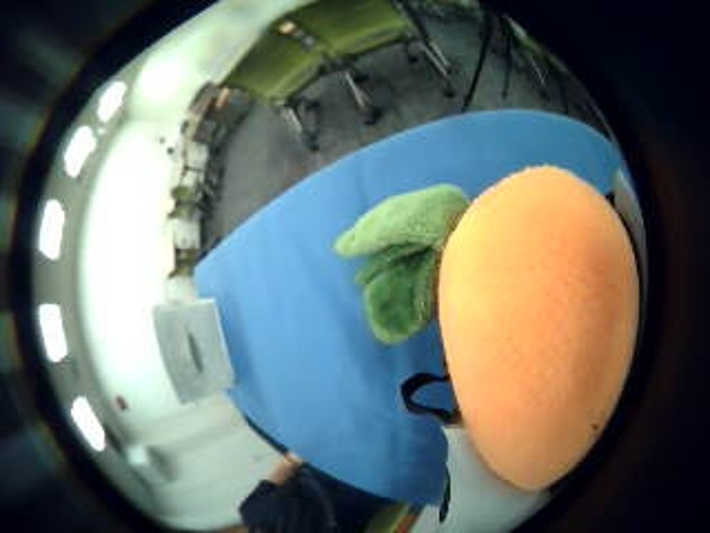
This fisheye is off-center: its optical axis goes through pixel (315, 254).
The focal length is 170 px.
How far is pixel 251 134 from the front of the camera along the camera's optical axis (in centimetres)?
193.0

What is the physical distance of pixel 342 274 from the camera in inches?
6.02

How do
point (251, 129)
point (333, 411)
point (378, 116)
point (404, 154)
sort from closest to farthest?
point (404, 154)
point (333, 411)
point (378, 116)
point (251, 129)

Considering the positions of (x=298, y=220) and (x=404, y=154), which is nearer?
(x=404, y=154)

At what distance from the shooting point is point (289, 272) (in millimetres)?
199

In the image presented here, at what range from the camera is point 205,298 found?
0.462m

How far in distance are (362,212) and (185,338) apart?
43.1 centimetres

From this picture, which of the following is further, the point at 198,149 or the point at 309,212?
the point at 198,149

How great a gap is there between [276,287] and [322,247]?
9.0 centimetres

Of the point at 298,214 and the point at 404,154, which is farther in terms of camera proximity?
the point at 298,214

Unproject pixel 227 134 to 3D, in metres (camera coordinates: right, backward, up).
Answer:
(-1.718, -2.660, 2.361)

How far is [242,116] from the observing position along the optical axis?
7.487 feet

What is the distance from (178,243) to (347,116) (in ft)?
9.916

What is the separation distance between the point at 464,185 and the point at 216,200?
3104 mm

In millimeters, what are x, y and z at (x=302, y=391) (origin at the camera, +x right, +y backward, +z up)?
(-17, -188, -180)

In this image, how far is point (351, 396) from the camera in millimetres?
142

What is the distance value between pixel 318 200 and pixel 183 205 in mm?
3258

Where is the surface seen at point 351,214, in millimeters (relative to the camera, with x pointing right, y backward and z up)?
(32, -148, 36)

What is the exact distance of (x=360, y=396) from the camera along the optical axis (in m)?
0.136

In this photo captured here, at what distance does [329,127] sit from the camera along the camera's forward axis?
1.108 metres

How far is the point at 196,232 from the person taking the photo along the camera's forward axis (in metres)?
2.708

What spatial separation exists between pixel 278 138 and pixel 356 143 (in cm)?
95.9

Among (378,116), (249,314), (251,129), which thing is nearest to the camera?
(249,314)
